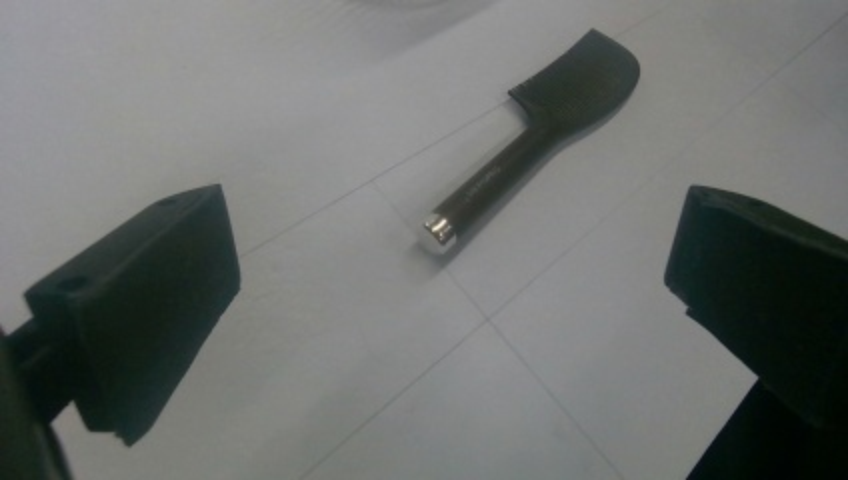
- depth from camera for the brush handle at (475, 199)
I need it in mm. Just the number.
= 212
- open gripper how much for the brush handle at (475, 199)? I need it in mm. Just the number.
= 19
